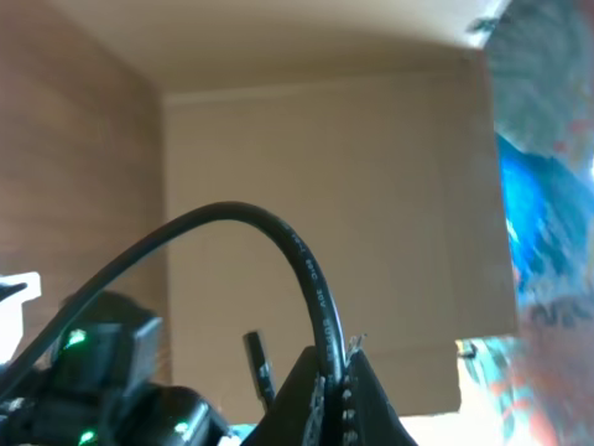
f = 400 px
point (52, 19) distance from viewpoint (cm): 67.9
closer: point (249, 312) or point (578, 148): point (249, 312)
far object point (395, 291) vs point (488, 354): point (488, 354)
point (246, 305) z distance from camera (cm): 92.8
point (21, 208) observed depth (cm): 59.2
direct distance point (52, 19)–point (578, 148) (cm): 221.4
